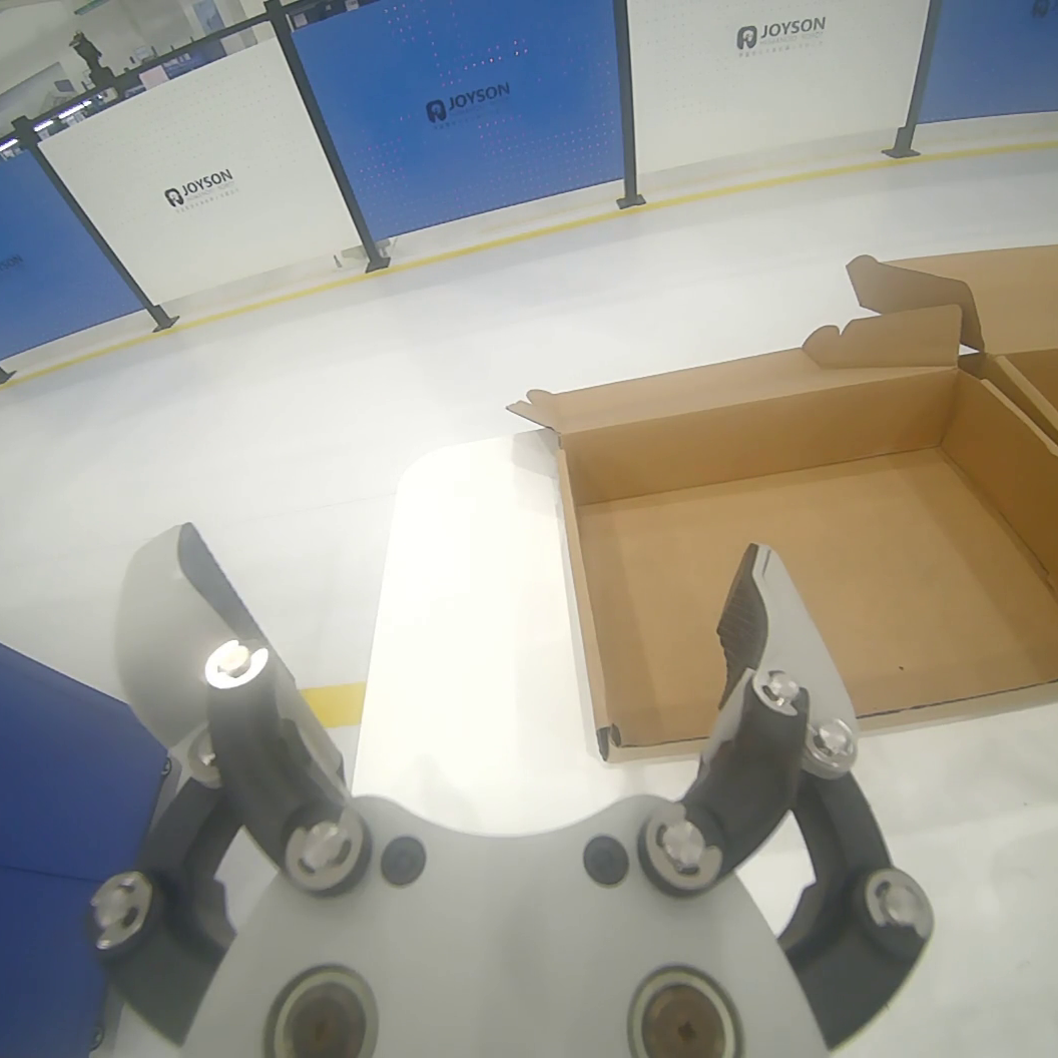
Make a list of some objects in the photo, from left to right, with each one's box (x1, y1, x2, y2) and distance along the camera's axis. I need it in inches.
- white partition panel: [42, 40, 359, 302]; 102.2 in
- blue partition panel: [295, 0, 623, 238]; 94.5 in
- white partition panel: [629, 0, 928, 172]; 89.3 in

